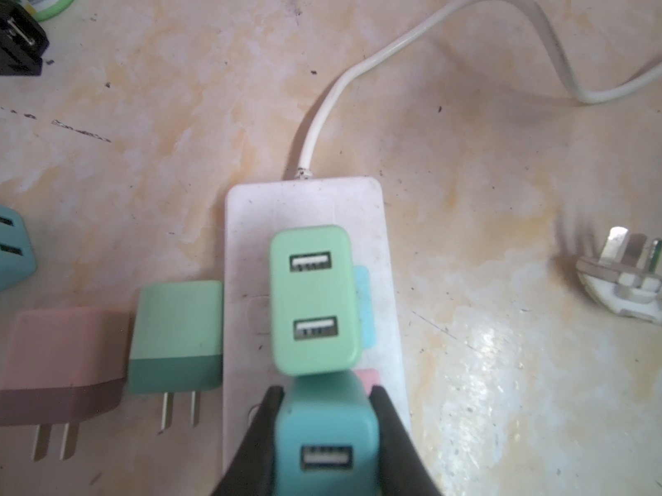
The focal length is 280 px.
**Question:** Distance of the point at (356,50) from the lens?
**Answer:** Roughly 0.193 metres.

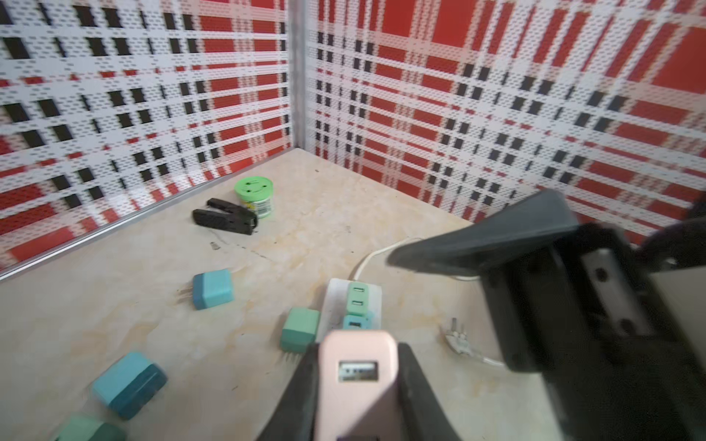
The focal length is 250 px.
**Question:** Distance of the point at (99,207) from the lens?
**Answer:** Roughly 0.441 metres.

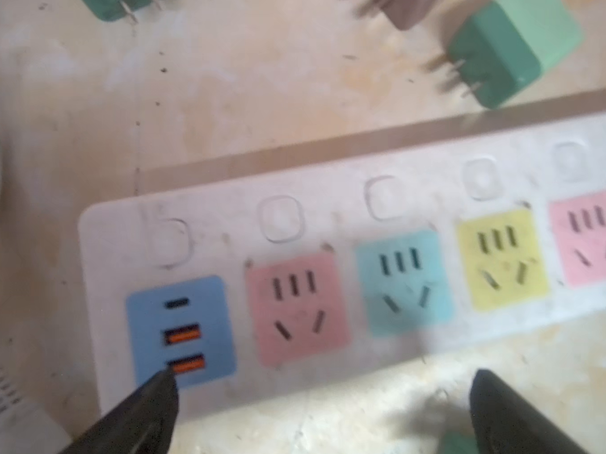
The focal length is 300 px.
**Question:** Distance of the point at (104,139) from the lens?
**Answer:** Roughly 0.147 metres.

